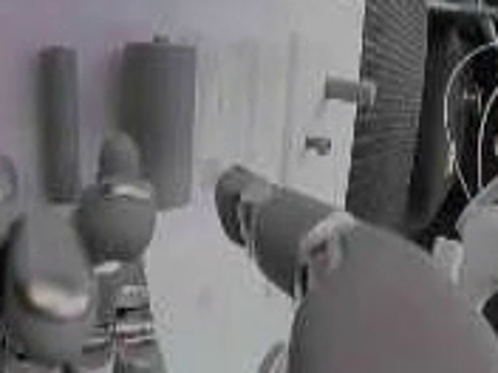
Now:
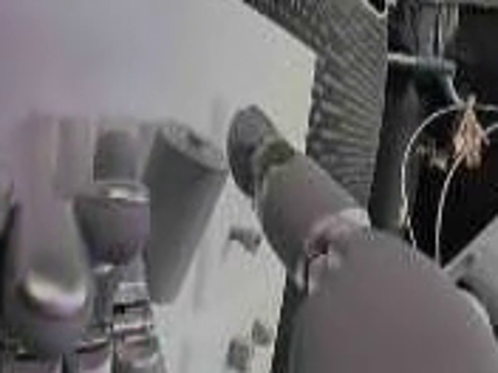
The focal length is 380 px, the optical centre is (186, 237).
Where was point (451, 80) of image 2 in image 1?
[493, 24]
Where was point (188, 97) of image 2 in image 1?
[267, 29]
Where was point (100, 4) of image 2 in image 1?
out of view
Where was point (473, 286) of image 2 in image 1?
out of view
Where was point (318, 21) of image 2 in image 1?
out of view
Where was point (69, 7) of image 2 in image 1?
out of view
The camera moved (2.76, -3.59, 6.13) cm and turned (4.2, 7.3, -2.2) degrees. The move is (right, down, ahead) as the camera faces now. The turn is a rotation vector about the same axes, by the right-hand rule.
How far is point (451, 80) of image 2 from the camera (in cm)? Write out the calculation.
Same point in image 1: (493, 24)
Lens distortion: too large to triangulate
Estimated depth ~ 90.9 cm
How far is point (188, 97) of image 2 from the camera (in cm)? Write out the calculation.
Same point in image 1: (267, 29)
Lens distortion: too large to triangulate
Estimated depth ~ 19.8 cm
